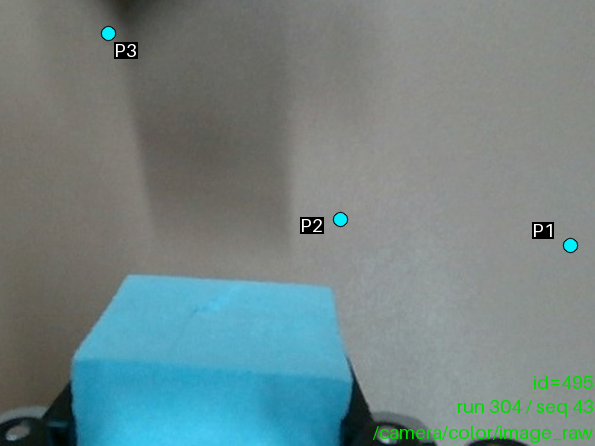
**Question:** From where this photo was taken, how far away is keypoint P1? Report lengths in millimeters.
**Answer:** 269 mm

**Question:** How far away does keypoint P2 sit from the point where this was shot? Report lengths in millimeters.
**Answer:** 269 mm

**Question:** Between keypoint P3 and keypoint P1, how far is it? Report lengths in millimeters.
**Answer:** 227 mm

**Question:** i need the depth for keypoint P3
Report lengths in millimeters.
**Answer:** 250 mm

